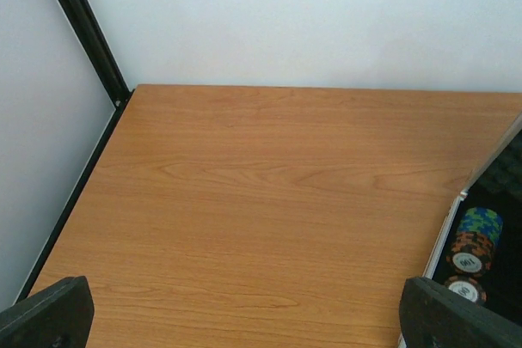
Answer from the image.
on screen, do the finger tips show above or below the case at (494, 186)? Below
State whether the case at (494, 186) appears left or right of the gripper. Right
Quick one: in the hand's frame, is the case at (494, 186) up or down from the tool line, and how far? Down: 9.7 centimetres
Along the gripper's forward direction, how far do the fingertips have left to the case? 26.9 centimetres
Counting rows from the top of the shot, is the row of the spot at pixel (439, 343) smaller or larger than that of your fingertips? Larger
